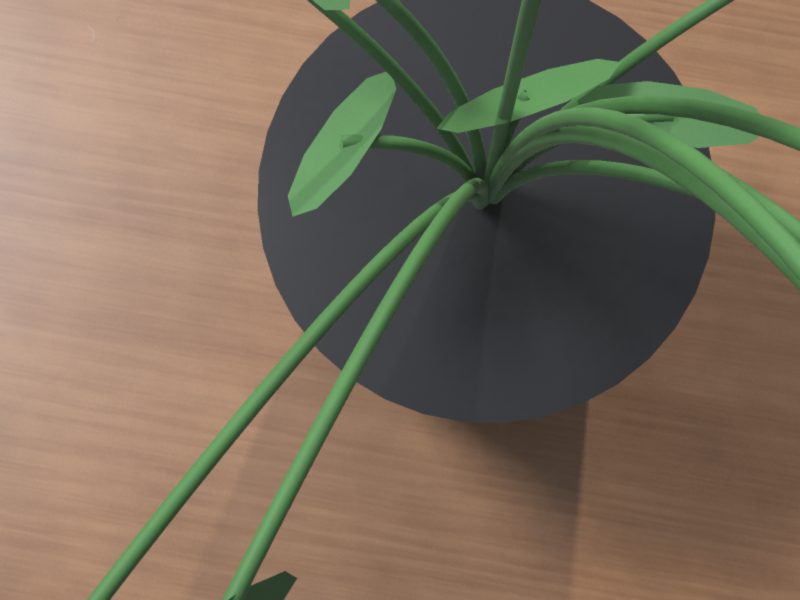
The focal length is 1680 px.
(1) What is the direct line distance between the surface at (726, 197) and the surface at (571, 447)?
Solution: about 38.5 cm
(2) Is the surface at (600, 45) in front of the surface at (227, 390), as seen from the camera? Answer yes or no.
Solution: yes
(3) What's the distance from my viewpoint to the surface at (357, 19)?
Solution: about 55.8 cm
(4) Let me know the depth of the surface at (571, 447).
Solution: about 66.9 cm
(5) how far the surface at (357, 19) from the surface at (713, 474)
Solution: about 24.0 cm
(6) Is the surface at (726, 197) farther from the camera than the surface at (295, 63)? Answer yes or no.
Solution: no
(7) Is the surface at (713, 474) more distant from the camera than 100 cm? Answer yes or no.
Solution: no
